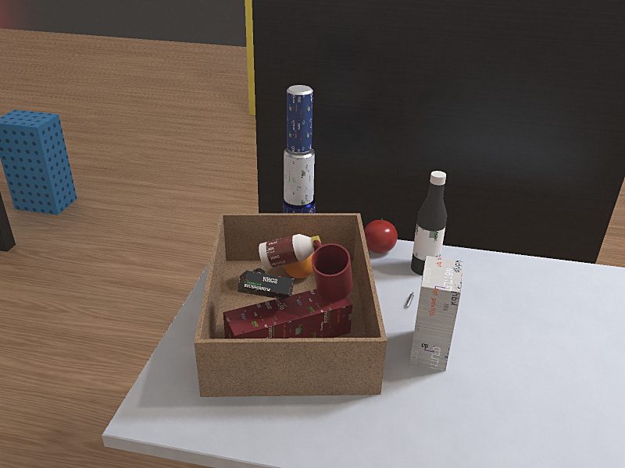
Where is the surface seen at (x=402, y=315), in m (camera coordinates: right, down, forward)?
(0.178, 0.161, 1.155)

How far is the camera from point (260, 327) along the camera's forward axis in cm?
100.5

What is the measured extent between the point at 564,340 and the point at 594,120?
1.920ft

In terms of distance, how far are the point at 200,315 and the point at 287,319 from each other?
0.510 ft

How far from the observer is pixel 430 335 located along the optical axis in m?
0.995

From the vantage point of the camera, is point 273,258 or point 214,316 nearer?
point 214,316

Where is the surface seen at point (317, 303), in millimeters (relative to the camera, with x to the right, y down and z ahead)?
(9, 127, 1064)

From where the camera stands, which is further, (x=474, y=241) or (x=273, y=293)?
(x=474, y=241)

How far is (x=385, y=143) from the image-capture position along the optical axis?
152.5 centimetres

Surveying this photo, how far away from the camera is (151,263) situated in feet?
8.204

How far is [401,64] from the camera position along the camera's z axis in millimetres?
1411

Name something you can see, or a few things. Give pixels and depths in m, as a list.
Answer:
- can [299,118]: 1.194 m
- box [436,312]: 0.968 m
- bottle [286,250]: 1.156 m

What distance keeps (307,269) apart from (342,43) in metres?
0.578

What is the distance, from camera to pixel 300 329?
1.044 m

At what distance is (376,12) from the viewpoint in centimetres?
136.1

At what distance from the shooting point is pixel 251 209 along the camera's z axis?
2913 millimetres

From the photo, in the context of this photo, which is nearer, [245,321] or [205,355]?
[205,355]

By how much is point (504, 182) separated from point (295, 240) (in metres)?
0.657
